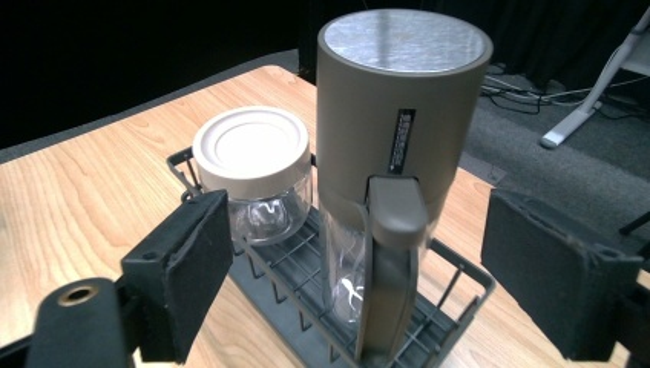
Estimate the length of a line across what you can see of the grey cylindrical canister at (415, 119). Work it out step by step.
True span ~ 5.3 cm
Opposite edges: (318, 118), (471, 120)
Span in pixels = sqrt((471 - 318)**2 + (120 - 118)**2) = 153 px
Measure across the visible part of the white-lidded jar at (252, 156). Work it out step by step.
True span ~ 10.4 cm
Opposite edges: (243, 107), (270, 242)
Span in pixels = sqrt((270 - 243)**2 + (242 - 107)**2) = 138 px
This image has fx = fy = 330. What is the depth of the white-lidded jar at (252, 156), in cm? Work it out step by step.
Depth = focal length * true span / span in pixels = 330 * 10.4 / 138 = 24.9 cm
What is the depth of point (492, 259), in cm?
9.3
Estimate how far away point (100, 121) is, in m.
1.29
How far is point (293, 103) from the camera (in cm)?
50.6
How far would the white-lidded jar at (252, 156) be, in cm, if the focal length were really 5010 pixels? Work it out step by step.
Depth = focal length * true span / span in pixels = 5010 * 10.4 / 138 = 377.6 cm
